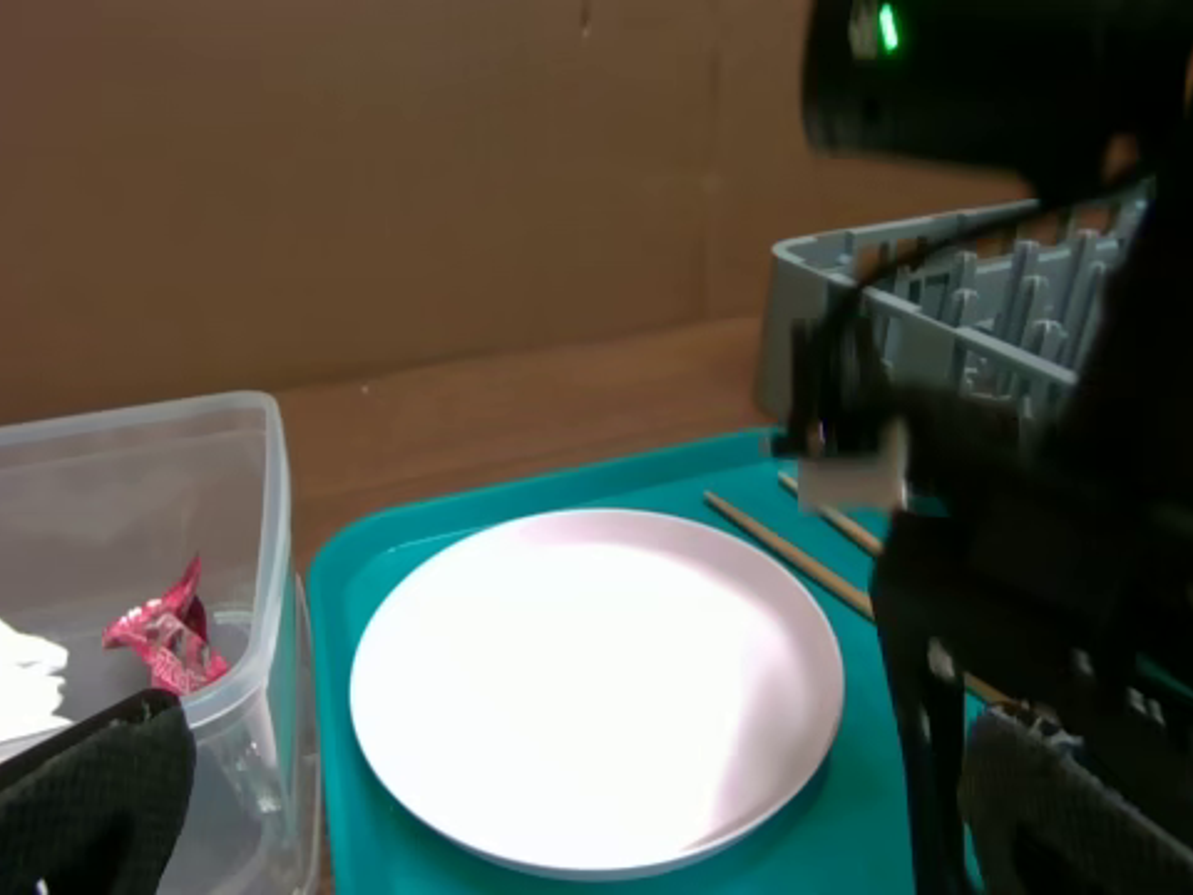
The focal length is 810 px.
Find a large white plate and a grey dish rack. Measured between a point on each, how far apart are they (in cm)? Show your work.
Large white plate: at (597, 667), depth ≈ 32.4 cm
Grey dish rack: at (1012, 314), depth ≈ 56.9 cm
Gap across the image ≈ 35.1 cm
Depth gap = 56.9 - 32.4 = 24.5 cm
Total distance = sqrt(gap across the image^2 + depth gap^2) = sqrt(35.1^2 + 24.5^2) = 42.8 cm
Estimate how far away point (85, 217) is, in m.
0.504
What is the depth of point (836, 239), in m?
0.530
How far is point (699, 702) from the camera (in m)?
0.306
